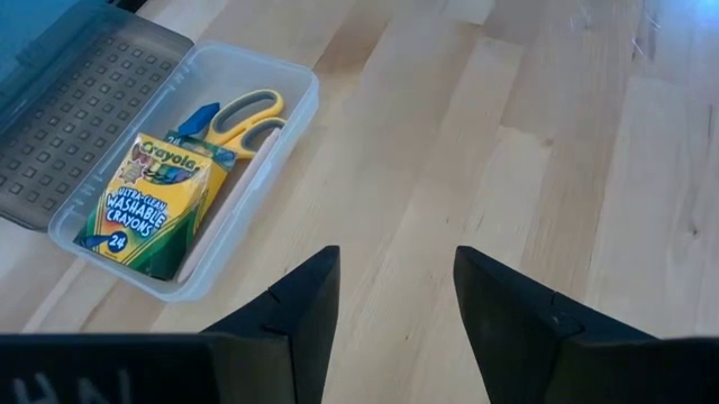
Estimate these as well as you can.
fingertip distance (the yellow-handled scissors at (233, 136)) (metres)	0.26
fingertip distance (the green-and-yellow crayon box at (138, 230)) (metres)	0.24
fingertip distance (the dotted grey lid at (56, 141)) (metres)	0.38
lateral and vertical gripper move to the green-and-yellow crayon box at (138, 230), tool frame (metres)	left: 0.18, then down: 0.05
